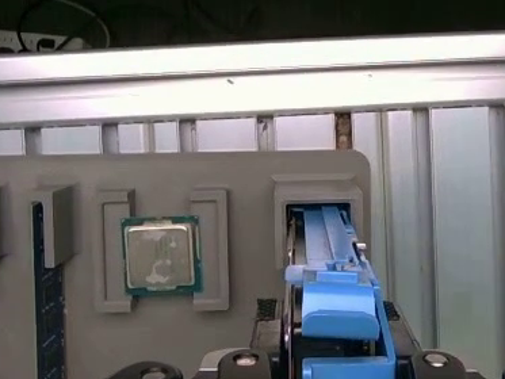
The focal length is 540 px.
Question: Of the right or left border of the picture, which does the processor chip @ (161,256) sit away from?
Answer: Right.

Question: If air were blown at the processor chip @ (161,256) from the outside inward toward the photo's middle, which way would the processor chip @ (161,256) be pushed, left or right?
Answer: Right.

